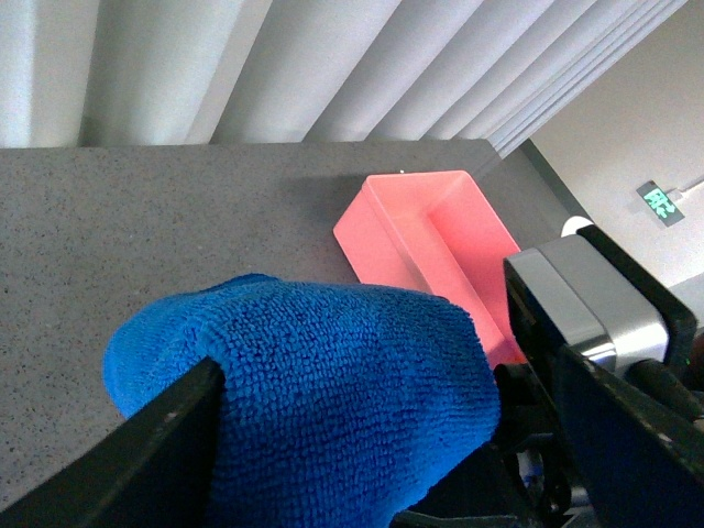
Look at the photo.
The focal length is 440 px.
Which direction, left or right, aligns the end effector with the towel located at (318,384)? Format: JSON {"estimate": "left"}
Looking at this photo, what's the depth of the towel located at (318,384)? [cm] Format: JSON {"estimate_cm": 9.4}
